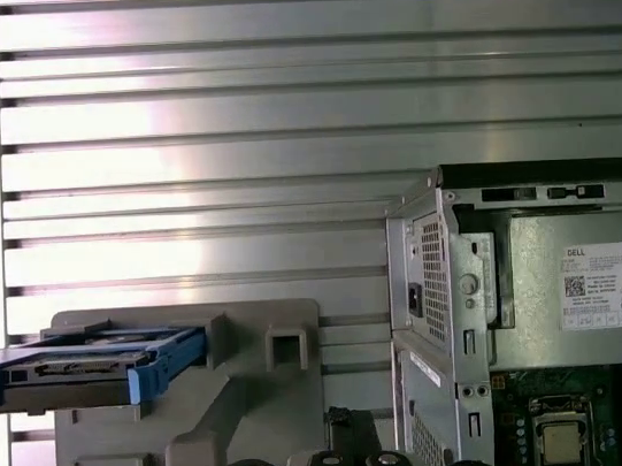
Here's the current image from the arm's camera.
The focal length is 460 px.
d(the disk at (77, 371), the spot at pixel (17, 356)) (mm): 47
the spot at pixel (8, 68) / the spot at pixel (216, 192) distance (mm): 206
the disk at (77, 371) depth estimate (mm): 225
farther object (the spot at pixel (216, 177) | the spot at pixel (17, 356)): spot at pixel (216, 177)
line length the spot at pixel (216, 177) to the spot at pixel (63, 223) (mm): 134
